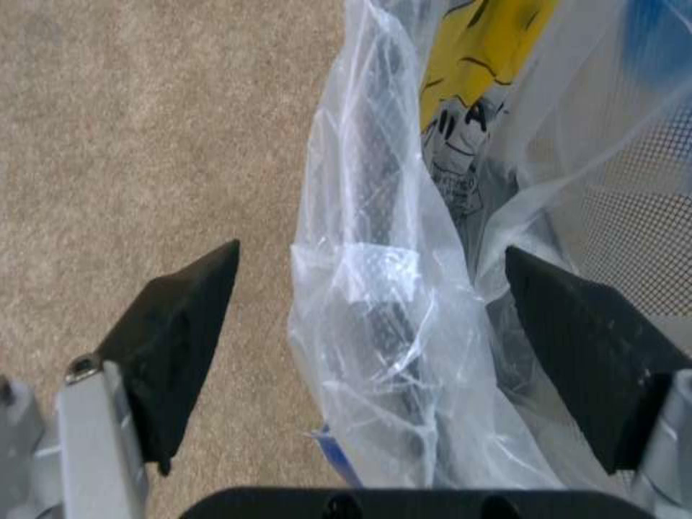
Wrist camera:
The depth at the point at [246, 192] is 13.1 in.
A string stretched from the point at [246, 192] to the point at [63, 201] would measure 6.7 in.
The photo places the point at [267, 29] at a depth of 13.8 in.
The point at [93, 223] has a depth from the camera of 12.7 in.
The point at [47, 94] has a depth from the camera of 13.2 in.
